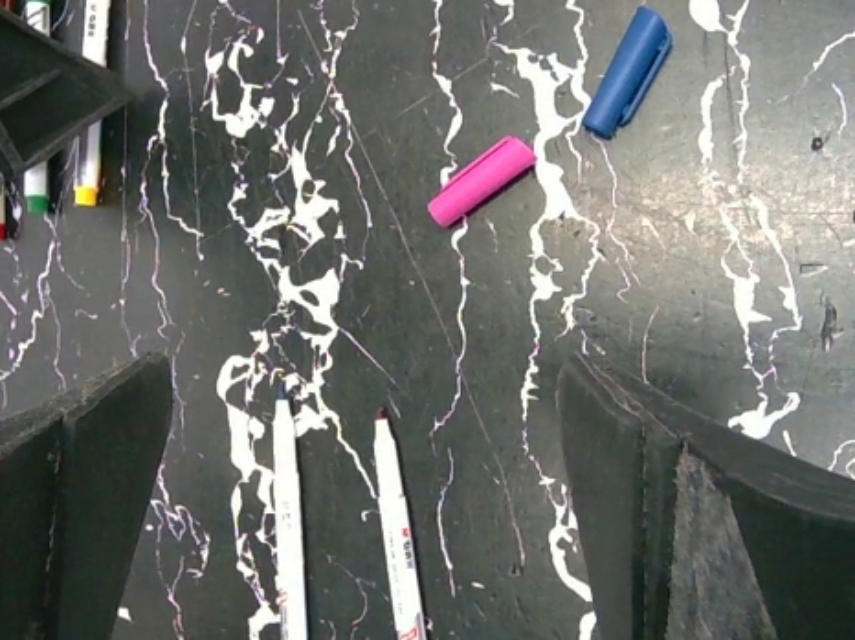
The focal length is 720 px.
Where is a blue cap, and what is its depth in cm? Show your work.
Pixel: (644, 48)
Edges: (598, 134), (660, 17)
Size in the image = √((660 - 598)² + (134 - 17)²) = 132 px
Actual size ≈ 4.1 cm
Distance from the camera = focal length × actual size / size in the image = 720 × 4.1 / 132 = 22.4 cm
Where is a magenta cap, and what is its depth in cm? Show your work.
Pixel: (509, 158)
Edges: (433, 215), (527, 145)
Size in the image = √((527 - 433)² + (215 - 145)²) = 117 px
Actual size ≈ 4.1 cm
Distance from the camera = focal length × actual size / size in the image = 720 × 4.1 / 117 = 25.2 cm
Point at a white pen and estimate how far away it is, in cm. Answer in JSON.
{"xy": [391, 497], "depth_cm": 26.7}
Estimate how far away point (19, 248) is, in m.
0.350
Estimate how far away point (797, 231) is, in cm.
22.5
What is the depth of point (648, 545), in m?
0.099
